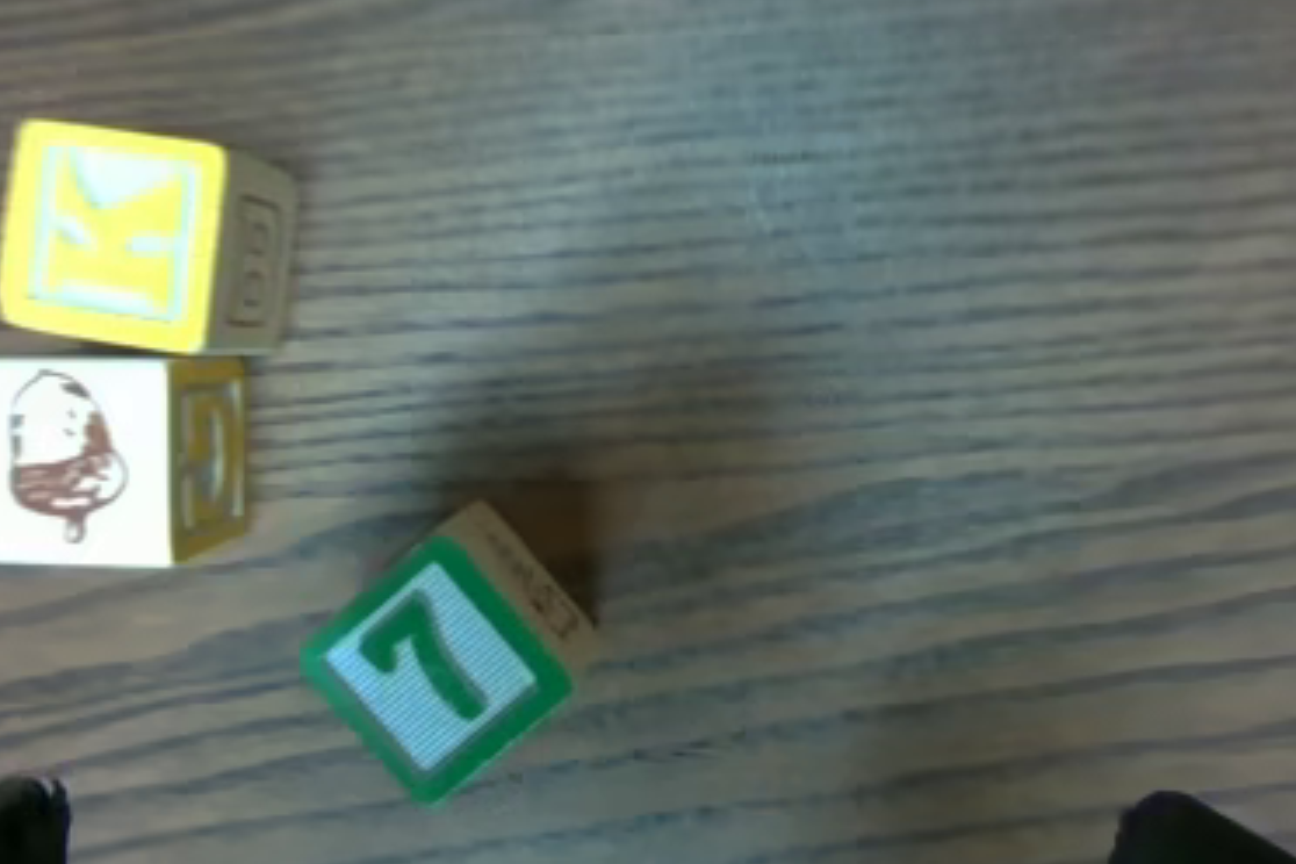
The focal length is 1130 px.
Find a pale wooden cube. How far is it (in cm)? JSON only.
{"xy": [102, 437], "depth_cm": 15.8}
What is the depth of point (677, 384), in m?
0.182
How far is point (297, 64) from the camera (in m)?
0.183
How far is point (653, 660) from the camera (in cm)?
18.6
